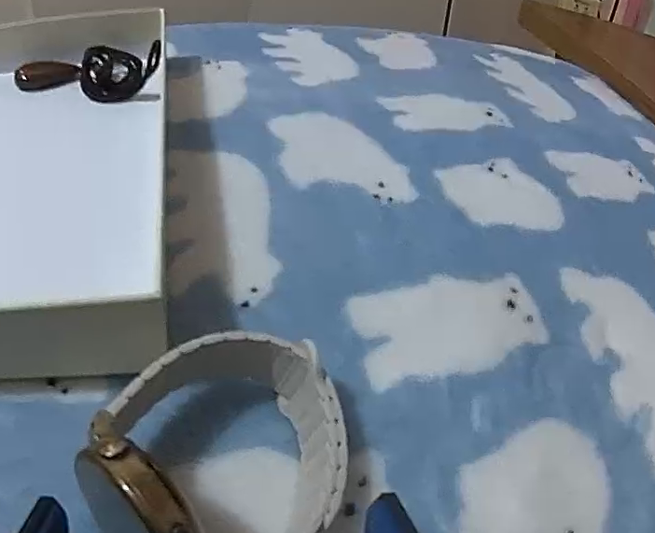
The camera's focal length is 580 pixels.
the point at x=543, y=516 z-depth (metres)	0.149
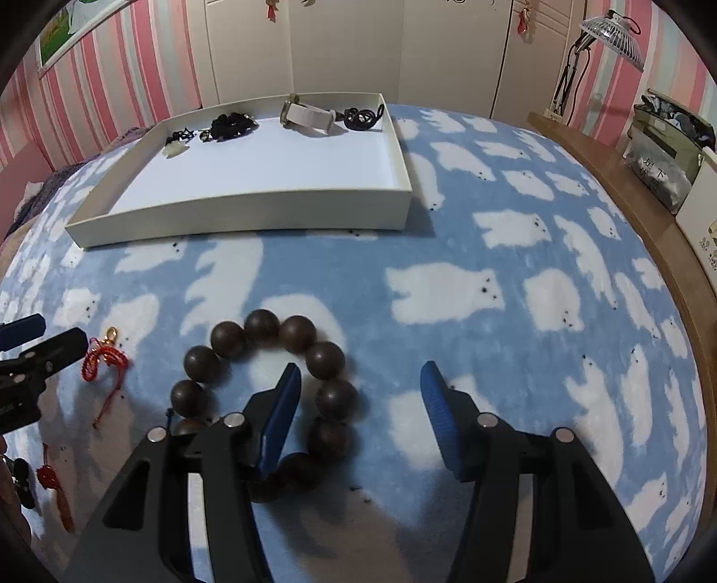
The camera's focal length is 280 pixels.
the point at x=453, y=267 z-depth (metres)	0.171
